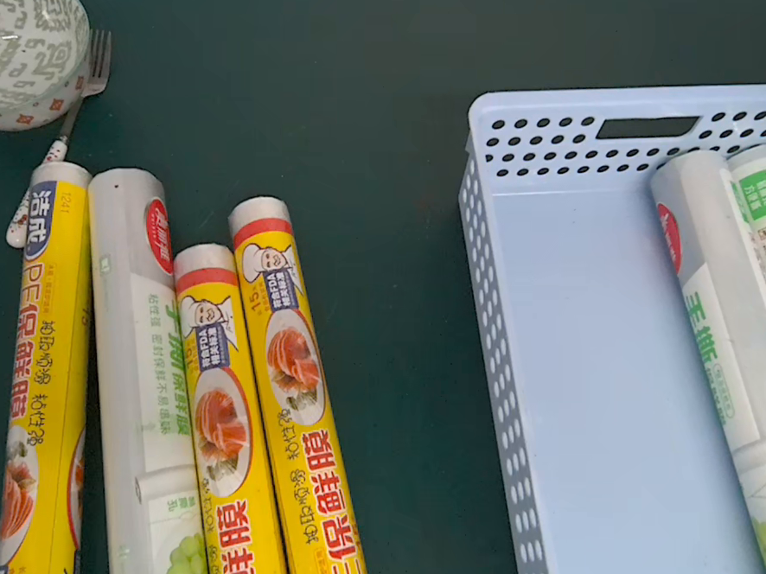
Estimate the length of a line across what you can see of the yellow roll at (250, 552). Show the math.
Real span: about 3.7 cm
Opposite edges: (207, 558), (280, 548)
Span in pixels = sqrt((280 - 207)^2 + (558 - 548)^2) = 74 px
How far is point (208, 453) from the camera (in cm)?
31.7
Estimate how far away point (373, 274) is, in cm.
39.8
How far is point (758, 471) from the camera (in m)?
0.325
